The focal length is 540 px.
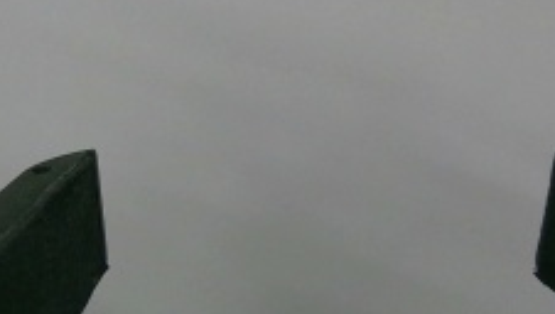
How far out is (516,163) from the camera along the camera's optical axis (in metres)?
0.180

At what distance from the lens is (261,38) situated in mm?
188

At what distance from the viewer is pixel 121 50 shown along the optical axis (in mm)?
175

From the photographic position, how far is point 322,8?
201mm

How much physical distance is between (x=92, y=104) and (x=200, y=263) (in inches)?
2.39

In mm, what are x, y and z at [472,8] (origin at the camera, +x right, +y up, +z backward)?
(79, 60, -215)

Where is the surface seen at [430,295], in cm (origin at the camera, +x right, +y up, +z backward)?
(4.3, -3.9, -15.1)

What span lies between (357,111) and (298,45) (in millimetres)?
33

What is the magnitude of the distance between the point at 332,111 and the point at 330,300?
0.206 feet

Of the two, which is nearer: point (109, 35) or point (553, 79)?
point (109, 35)

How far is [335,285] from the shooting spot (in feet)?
0.485

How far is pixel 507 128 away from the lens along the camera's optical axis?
7.33 inches

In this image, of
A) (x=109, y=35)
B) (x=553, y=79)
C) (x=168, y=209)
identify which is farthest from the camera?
(x=553, y=79)

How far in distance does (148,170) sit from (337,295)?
64 mm

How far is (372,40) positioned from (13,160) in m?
0.127

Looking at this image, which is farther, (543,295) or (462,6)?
(462,6)

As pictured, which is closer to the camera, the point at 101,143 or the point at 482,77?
the point at 101,143

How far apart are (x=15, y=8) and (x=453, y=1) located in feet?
0.539

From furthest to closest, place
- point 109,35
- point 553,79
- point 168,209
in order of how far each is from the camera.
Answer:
point 553,79, point 109,35, point 168,209

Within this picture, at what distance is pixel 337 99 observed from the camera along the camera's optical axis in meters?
0.180

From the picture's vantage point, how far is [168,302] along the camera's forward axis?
13.8cm

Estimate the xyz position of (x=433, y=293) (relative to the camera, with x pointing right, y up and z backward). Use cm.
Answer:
(4.4, -3.8, -15.2)

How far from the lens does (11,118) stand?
156 millimetres
